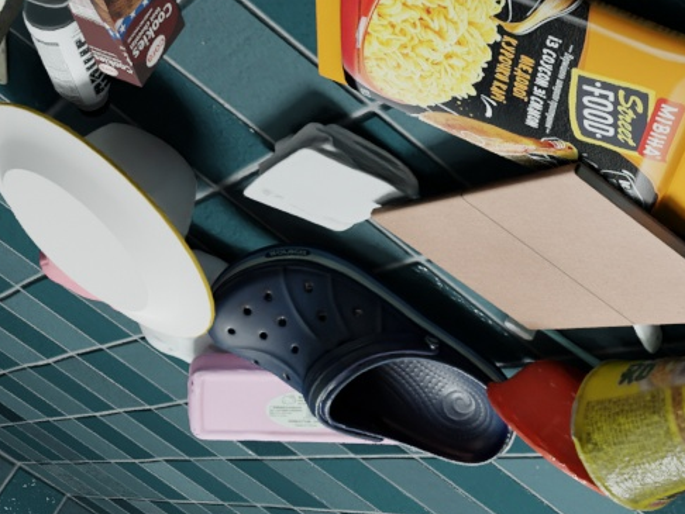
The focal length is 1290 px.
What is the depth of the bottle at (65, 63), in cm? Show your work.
Endpoints: (35, 3), (94, 112)
Actual size ≈ 8.4 cm
Size in pixels = √((94 - 35)² + (112 - 3)²) = 124 px
Depth = focal length · actual size / size in pixels = 1290 · 8.4 / 124 = 87.4 cm
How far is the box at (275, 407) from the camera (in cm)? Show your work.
Endpoints: (193, 434), (384, 440)
Actual size ≈ 16.3 cm
Size in pixels = √((384 - 193)² + (440 - 434)²) = 191 px
Depth = focal length · actual size / size in pixels = 1290 · 16.3 / 191 = 110.1 cm
